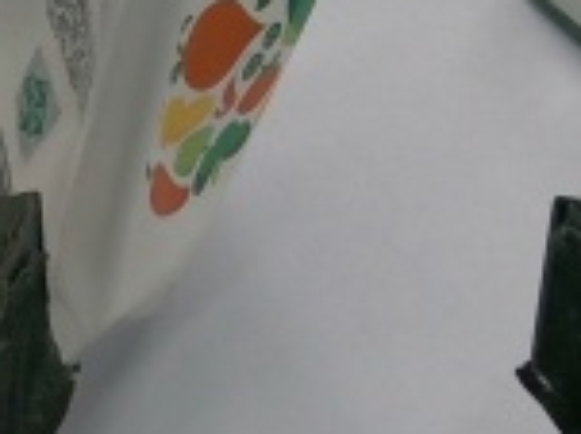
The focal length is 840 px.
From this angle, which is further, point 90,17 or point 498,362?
point 498,362

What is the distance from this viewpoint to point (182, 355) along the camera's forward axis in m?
0.169

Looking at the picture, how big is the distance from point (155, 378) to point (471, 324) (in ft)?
0.261

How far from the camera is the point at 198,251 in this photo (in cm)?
18.4

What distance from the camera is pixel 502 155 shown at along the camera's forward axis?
0.238 metres

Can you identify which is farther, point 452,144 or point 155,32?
point 452,144

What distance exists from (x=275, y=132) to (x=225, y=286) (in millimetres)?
47

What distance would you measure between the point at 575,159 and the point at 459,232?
0.178ft

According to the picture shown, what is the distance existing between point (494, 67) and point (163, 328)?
0.140 metres

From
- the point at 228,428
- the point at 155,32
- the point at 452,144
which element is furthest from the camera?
the point at 452,144

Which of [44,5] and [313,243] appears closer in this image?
[44,5]

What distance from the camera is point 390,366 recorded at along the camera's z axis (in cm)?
18.8

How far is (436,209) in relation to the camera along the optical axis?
21.8cm

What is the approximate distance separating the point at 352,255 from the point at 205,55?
0.313ft

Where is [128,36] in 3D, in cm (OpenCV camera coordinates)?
(-2.0, -2.2, 10.3)

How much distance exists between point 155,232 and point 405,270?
0.092 metres

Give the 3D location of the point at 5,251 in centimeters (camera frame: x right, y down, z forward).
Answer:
(-2.9, 0.4, 8.3)

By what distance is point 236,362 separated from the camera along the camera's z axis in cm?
17.3

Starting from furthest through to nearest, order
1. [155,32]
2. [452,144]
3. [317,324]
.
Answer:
[452,144]
[317,324]
[155,32]

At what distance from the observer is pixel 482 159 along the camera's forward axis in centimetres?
23.4

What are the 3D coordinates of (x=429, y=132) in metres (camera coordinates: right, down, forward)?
(0.037, -0.023, 0.232)

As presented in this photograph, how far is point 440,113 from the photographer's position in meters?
0.238

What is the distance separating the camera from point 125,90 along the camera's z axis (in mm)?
106
